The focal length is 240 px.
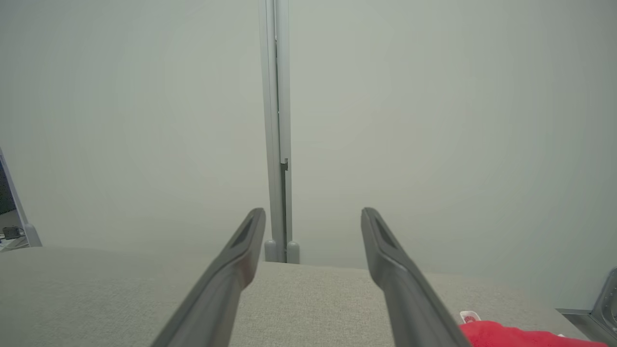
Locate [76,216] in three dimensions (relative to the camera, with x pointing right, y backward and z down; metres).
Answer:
(-0.810, -0.802, 0.084)

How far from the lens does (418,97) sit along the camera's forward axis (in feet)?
1.908

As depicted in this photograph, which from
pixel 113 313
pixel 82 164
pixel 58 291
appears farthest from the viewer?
pixel 82 164

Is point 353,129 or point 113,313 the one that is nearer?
point 113,313

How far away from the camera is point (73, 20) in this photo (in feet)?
2.060

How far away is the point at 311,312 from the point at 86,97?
0.885 meters

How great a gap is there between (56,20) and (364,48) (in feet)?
2.880

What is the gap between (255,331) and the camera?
0.908ft

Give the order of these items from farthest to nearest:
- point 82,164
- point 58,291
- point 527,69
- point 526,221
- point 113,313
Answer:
point 82,164 > point 526,221 > point 527,69 > point 58,291 > point 113,313

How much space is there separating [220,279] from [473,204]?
0.725 metres

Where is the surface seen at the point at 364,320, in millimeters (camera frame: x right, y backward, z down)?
(72, -299, 163)

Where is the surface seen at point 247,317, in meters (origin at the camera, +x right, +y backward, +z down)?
(-0.076, -0.296, 0.158)

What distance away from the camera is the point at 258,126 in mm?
656

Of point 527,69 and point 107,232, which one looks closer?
point 527,69

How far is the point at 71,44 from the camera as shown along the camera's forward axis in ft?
2.122

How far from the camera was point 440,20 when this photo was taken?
53.2 centimetres

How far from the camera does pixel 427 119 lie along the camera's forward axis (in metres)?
0.591

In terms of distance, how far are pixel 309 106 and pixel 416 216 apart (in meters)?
0.418

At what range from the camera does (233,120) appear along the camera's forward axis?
0.659 metres

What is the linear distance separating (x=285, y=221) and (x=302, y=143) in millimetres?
246

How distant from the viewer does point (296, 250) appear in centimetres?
71.9

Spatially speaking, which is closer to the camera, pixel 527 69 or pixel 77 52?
pixel 527 69

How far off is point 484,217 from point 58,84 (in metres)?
1.301
